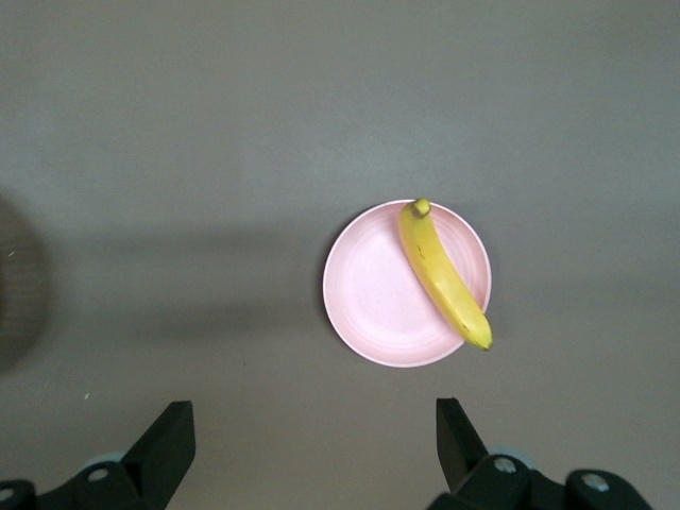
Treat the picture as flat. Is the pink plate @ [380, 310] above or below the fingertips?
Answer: above
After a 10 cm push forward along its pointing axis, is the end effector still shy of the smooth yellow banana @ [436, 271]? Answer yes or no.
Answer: yes
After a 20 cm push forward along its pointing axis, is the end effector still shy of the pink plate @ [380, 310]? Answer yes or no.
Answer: yes
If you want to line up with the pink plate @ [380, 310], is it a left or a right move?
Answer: right
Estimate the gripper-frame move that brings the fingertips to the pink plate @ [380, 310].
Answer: right: 6.0 cm, then down: 4.3 cm, then forward: 32.7 cm
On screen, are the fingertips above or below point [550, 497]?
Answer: above
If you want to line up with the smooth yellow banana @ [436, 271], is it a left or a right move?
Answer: right
